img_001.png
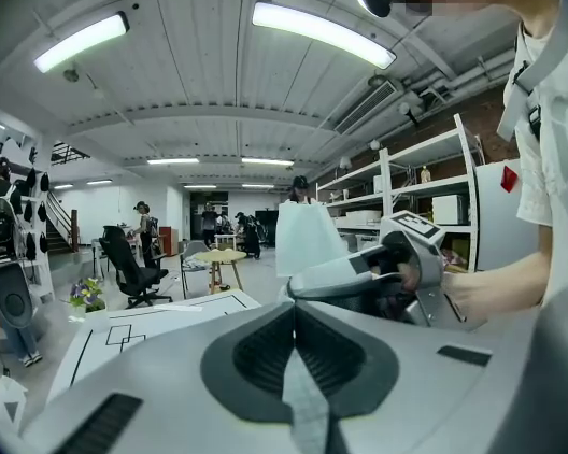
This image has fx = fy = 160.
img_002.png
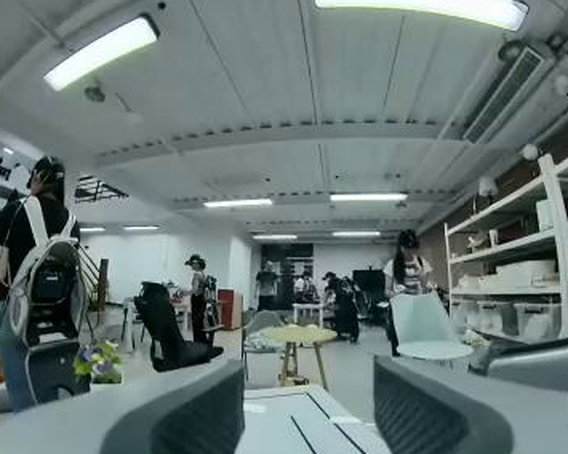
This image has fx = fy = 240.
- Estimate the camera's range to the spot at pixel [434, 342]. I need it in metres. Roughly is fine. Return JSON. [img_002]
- {"result_m": 1.4}
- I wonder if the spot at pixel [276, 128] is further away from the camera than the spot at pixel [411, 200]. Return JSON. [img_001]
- {"result": true}
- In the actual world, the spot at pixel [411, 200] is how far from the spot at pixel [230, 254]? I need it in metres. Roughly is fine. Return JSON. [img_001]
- {"result_m": 2.5}
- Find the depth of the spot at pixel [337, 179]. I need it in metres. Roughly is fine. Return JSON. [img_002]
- {"result_m": 3.9}
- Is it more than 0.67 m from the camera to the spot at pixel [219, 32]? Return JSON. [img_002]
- {"result": true}
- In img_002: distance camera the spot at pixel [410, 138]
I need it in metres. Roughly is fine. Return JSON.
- {"result_m": 2.3}
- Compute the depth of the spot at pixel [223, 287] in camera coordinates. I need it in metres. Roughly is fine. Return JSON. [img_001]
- {"result_m": 1.8}
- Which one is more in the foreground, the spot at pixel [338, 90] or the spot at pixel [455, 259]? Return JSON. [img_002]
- {"result": "spot at pixel [338, 90]"}
